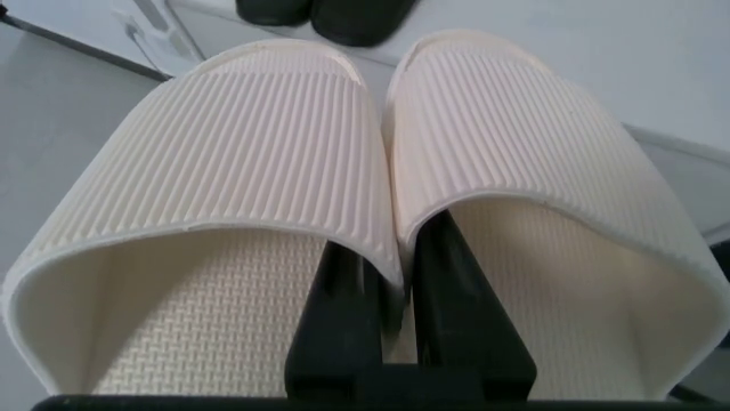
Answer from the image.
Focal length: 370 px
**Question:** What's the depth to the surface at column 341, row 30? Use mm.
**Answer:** 337mm

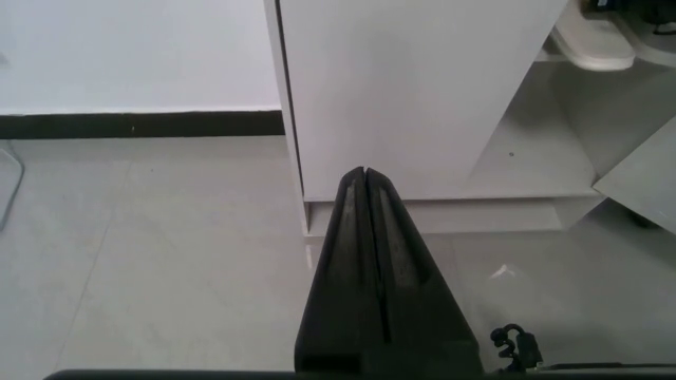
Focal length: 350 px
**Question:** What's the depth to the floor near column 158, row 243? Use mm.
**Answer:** 555mm

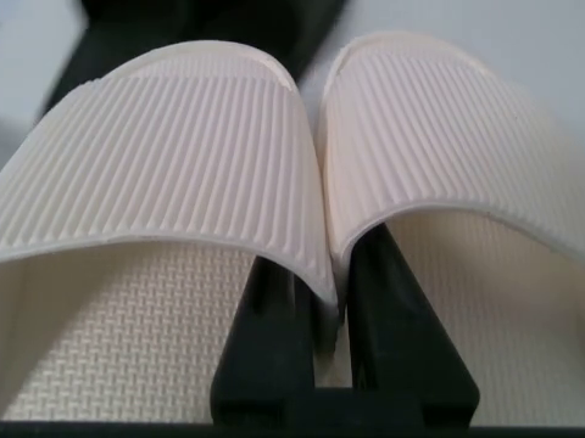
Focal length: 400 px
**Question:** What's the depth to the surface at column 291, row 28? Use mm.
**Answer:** 322mm

